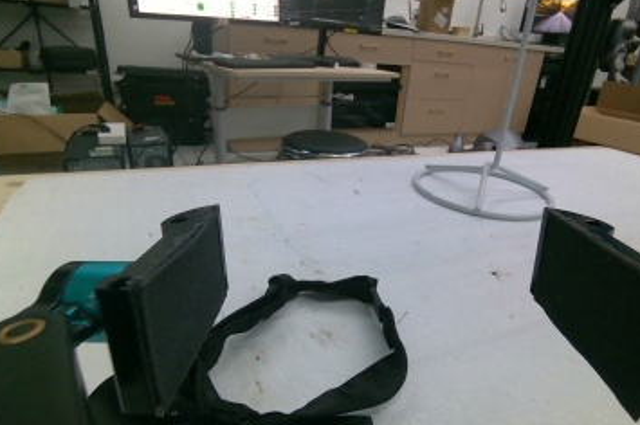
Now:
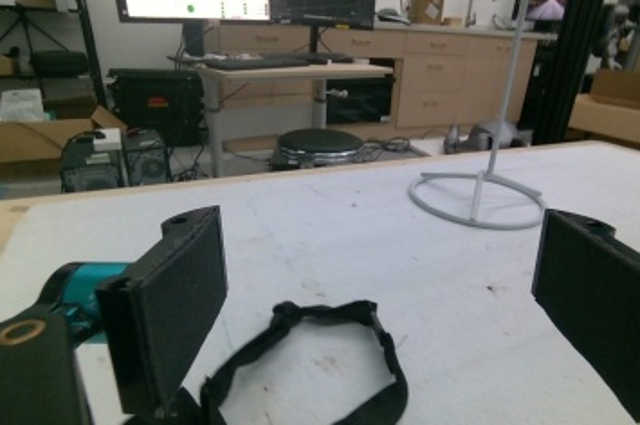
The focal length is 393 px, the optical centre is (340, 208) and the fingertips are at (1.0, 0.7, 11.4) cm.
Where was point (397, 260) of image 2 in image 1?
[399, 243]
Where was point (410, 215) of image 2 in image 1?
[413, 203]
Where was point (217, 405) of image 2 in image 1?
[206, 369]
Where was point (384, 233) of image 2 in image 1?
[387, 218]
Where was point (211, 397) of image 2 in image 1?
[200, 360]
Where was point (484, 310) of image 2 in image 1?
[487, 294]
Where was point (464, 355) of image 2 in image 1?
[466, 335]
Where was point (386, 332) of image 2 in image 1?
[386, 306]
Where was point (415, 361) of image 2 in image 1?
[415, 338]
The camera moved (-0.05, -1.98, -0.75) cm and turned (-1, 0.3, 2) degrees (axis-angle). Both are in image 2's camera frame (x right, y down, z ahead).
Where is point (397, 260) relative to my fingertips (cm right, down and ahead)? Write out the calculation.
In image 1: (399, 243)
Lens distortion: small
With the camera's turn undone = (399, 243) rotated by (1, -0.3, -2) degrees = (398, 234)
Parallax in y = 234 - 260 = -26 px
Pixels from centre = 234 - 208 = 26 px
Depth = (focal length * move down - pixels from centre * move ahead) / parallax = (393 * (-1.98) - 26 * (-0.75)) / (-26) = (-778.14 - (-19.5)) / (-26) = -758.64 / (-26) = 29.2 cm
Right of the camera = (x - centre x) * depth / focal length = (397 - 340) * 29.2 / 393 = 4.2 cm
Down from the camera = (y - centre y) * depth / focal length = (260 - 208) * 29.2 / 393 = 3.9 cm
From the fingertips = (right, down, depth) - fingertips = (4.2, 3.9, 29.2) - (1.0, 0.7, 11.4) = (3.2, 3.2, 17.8) cm
Between the fingers? no
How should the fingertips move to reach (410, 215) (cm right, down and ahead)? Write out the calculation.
In image 1: (413, 203)
Lens distortion: small
With the camera's turn undone = (413, 203) rotated by (1, -0.3, -2) degrees = (411, 194)
Parallax in y = 194 - 215 = -21 px
Pixels from centre = 194 - 208 = -14 px
Depth = (focal length * move down - pixels from centre * move ahead) / parallax = (393 * (-1.98) - (-14) * (-0.75)) / (-21) = (-778.14 - 10.5) / (-21) = -788.64 / (-21) = 37.6 cm
Right of the camera = (x - centre x) * depth / focal length = (410 - 340) * 37.6 / 393 = 6.7 cm
Down from the camera = (y - centre y) * depth / focal length = (215 - 208) * 37.6 / 393 = 0.7 cm
From the fingertips = (right, down, depth) - fingertips = (6.7, 0.7, 37.6) - (1.0, 0.7, 11.4) = (5.7, 0.0, 26.2) cm
Between the fingers? no
